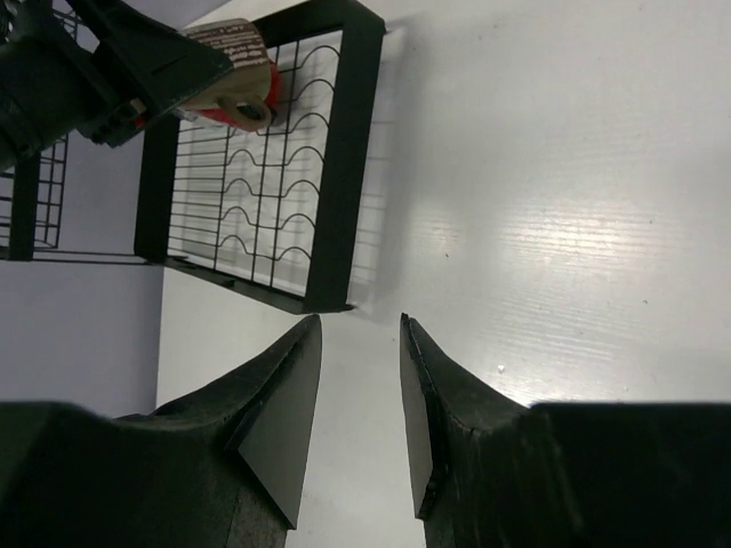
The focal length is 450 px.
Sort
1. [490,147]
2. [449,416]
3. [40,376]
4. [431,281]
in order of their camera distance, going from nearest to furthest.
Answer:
[449,416]
[490,147]
[431,281]
[40,376]

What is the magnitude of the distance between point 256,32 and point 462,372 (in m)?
0.36

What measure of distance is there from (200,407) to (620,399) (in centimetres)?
29.3

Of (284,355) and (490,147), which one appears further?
(490,147)

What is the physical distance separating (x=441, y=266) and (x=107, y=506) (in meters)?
0.35

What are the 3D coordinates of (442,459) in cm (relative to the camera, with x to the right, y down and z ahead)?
(0.9, 2.6, 6.1)

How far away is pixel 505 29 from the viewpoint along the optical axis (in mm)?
350

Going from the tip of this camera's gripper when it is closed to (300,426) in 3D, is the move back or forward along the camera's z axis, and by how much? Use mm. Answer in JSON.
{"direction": "back", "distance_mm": 31}

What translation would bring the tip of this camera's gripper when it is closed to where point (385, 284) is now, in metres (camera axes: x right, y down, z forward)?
(0.016, -0.006, 0.276)

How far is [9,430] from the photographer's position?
0.03 metres

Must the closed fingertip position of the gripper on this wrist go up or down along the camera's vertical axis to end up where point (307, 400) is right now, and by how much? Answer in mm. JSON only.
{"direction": "down", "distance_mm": 19}

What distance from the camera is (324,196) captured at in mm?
383

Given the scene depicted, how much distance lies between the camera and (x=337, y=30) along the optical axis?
44.8 centimetres

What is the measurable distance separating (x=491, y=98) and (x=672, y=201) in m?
0.15

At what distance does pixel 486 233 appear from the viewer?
0.36 meters

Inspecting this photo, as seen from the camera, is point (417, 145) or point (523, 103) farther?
point (417, 145)

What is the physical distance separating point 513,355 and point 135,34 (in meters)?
0.34

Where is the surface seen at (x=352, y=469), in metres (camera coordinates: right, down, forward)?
(-0.022, 0.200, 0.449)

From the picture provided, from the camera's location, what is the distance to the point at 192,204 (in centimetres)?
64.5

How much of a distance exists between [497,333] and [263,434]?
0.29m

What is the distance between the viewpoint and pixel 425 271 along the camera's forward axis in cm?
39.6

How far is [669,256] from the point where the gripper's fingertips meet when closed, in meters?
0.23

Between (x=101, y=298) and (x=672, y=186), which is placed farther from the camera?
(x=101, y=298)

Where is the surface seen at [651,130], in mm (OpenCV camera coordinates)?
(176, -90, 282)

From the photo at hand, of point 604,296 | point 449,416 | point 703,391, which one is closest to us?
point 449,416

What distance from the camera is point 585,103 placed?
12.17 inches

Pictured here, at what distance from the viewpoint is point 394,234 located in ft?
1.38
